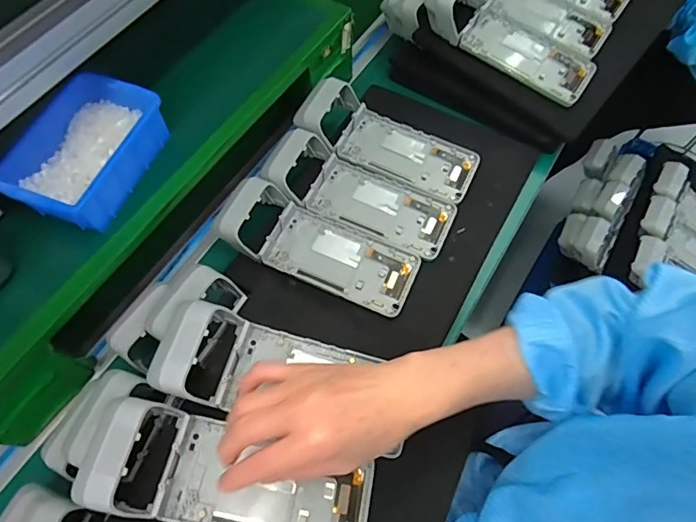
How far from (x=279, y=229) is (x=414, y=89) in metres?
0.283

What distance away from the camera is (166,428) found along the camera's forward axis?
0.414 m

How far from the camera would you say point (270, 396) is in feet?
1.127

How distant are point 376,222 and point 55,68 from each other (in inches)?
13.99

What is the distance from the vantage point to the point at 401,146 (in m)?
0.580

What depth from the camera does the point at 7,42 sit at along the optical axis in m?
0.400

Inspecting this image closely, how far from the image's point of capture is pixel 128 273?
530mm

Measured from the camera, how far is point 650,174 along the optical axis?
33.02 inches

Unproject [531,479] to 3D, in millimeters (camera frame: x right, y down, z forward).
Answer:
(143, 171, 362)

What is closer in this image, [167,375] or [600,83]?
[167,375]

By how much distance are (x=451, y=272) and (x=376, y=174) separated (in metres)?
0.151

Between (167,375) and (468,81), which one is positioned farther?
(468,81)

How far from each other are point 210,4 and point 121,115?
223 millimetres

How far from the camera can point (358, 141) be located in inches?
22.84

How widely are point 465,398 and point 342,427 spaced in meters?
0.107

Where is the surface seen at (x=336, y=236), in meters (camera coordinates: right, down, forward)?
(-0.013, -0.028, 0.534)

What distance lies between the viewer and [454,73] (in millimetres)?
606

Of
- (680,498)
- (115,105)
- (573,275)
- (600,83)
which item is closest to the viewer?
(680,498)

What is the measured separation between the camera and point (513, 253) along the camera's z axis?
132.2 cm

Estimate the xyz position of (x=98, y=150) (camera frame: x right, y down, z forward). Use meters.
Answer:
(-0.238, -0.105, 0.442)

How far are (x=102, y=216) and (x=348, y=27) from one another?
0.359 meters

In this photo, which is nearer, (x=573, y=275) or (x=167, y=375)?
(x=167, y=375)

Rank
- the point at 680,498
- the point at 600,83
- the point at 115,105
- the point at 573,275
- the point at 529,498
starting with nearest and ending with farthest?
the point at 680,498
the point at 529,498
the point at 115,105
the point at 600,83
the point at 573,275
